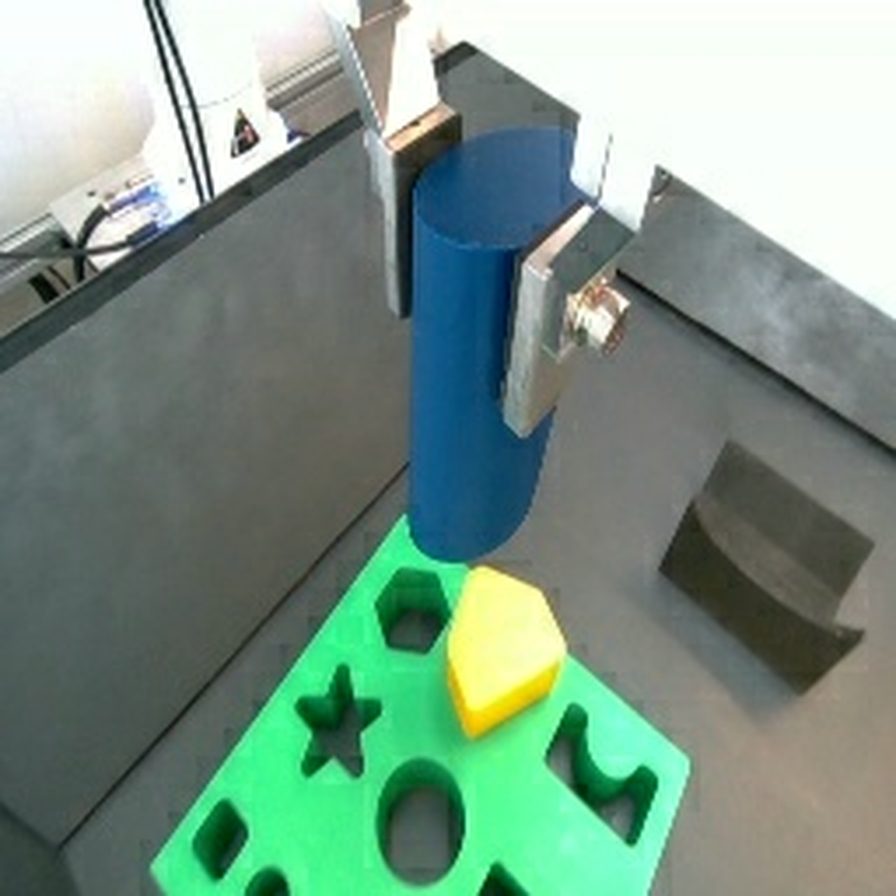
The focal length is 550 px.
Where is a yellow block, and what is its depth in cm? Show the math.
Position in the image: (505, 642)
Edges: (449, 666), (552, 614)
Apparent span = sqrt((552 - 449)**2 + (666 - 614)**2) = 115 px
True span ~ 6.6 cm
Distance = focal length * true span / apparent span = 550 * 6.6 / 115 = 31.6 cm
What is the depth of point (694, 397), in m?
0.545
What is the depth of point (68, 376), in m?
0.359
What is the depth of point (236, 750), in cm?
34.1
